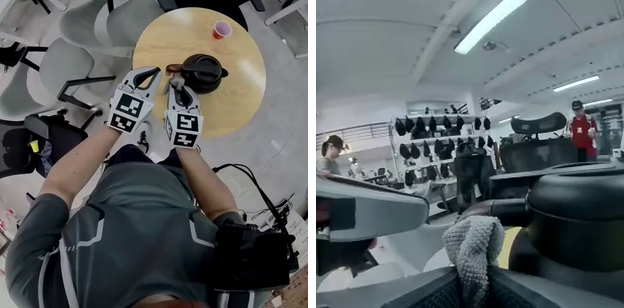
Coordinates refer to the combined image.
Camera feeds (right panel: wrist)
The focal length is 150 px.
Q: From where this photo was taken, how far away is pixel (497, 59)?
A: around 296.8 centimetres
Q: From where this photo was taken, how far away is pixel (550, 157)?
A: around 90.5 centimetres
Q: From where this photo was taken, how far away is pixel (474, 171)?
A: around 178.5 centimetres
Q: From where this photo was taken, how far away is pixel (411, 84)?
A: around 309.6 centimetres
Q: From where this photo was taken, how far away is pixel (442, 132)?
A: around 294.3 centimetres
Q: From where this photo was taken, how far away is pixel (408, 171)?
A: around 230.9 centimetres
